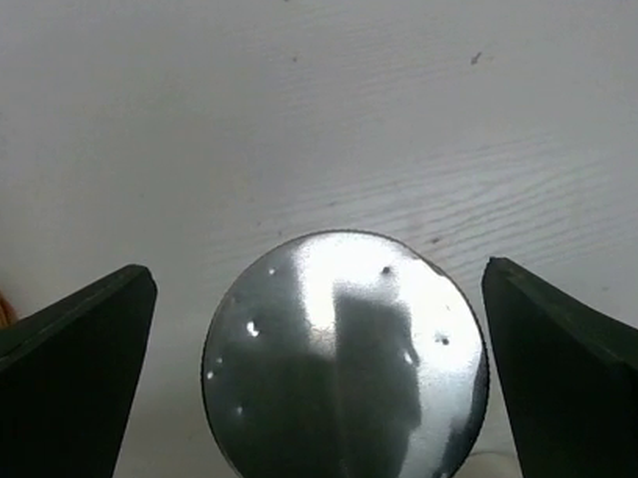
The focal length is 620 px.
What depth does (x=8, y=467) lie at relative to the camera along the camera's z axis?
0.292 ft

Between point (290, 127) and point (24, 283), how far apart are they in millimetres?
139

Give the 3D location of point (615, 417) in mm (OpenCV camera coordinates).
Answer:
(38, 23, 79)

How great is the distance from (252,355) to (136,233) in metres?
0.174

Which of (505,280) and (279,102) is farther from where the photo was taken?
(279,102)

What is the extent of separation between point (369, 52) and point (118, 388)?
0.211m

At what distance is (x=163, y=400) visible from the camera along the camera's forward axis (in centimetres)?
27.0

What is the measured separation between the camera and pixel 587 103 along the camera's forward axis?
28.3 centimetres

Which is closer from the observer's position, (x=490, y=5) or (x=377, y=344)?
(x=377, y=344)

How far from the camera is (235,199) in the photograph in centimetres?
28.2

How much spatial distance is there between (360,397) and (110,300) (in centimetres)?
5.3

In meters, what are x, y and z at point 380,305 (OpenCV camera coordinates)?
(0.012, 0.013, 0.124)

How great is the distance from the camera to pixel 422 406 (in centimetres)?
12.2

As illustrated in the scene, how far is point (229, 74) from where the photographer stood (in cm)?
29.0

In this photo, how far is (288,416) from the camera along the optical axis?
0.398ft

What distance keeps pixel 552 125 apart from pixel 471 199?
53mm

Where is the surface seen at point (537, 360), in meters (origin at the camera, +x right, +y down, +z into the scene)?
(0.039, 0.022, 0.110)

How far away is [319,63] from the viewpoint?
0.290 metres

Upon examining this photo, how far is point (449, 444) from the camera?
121mm

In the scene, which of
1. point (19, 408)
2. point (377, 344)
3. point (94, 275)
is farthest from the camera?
point (94, 275)

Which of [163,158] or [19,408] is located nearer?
[19,408]

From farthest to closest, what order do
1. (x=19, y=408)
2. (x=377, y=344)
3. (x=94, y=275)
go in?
1. (x=94, y=275)
2. (x=377, y=344)
3. (x=19, y=408)

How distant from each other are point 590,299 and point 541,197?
0.050m
